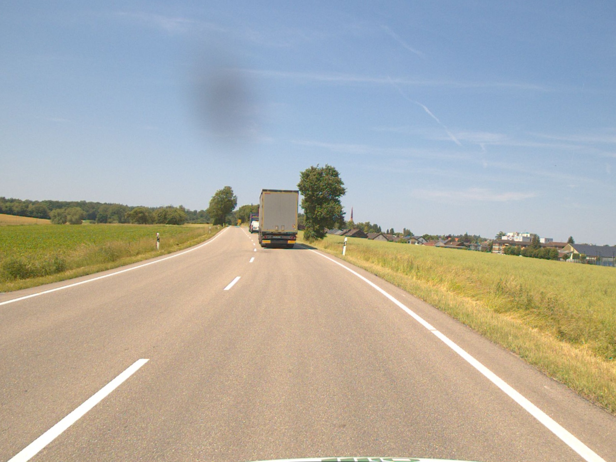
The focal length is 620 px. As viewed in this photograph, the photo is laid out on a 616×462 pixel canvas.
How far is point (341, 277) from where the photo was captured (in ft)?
63.3

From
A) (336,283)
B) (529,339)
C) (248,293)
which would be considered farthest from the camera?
(336,283)

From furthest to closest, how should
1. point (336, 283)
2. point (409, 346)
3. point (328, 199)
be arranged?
point (328, 199) → point (336, 283) → point (409, 346)

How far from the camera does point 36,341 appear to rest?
27.8 ft

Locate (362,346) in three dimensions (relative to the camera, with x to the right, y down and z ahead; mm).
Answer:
(721, 1454, 8197)

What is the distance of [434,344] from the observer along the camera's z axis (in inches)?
329

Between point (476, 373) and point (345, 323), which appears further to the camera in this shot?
point (345, 323)

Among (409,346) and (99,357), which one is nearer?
(99,357)

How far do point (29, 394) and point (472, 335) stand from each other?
19.3ft

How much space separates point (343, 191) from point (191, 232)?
812 inches

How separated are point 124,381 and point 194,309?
16.7 feet

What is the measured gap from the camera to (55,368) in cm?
695

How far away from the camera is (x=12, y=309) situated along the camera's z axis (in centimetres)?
1156

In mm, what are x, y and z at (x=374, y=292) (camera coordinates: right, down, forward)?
(1613, 1425, 15048)

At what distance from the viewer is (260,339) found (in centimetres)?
858

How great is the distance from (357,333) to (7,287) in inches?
398

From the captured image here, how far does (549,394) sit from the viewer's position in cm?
577

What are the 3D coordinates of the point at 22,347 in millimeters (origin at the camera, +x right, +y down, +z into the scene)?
(-3619, 1402, 8073)

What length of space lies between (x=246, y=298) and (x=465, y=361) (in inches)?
279

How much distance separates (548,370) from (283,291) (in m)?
8.83

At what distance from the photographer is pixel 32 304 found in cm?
1234

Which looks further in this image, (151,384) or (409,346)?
(409,346)

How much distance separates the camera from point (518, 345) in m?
8.10
